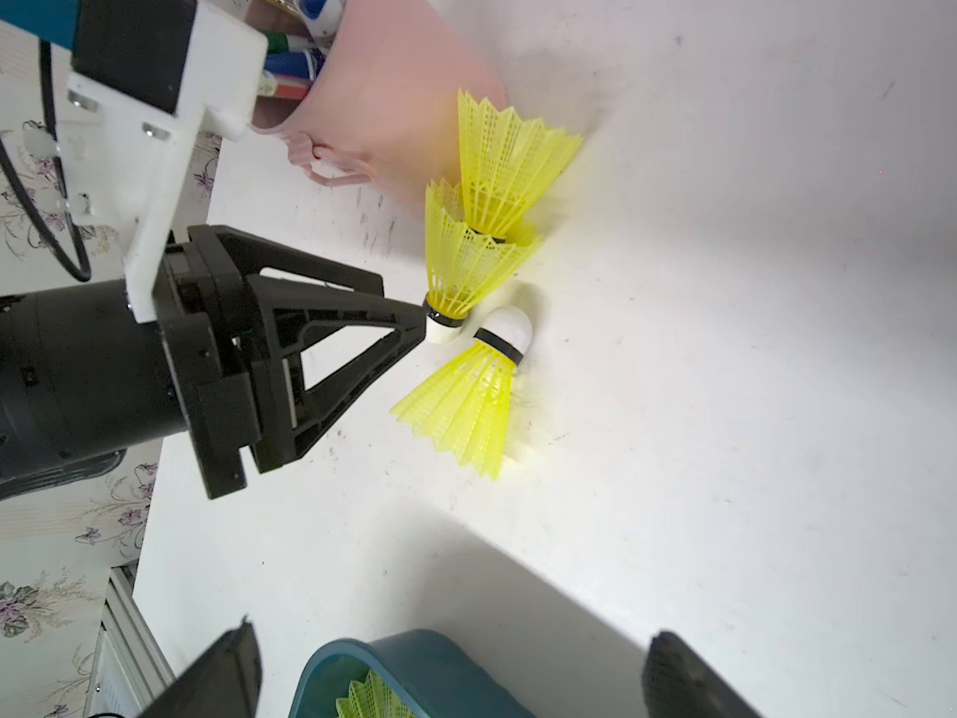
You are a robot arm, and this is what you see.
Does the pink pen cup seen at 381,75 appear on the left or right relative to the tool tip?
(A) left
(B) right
A
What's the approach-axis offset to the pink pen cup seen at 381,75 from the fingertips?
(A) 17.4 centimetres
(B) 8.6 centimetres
A
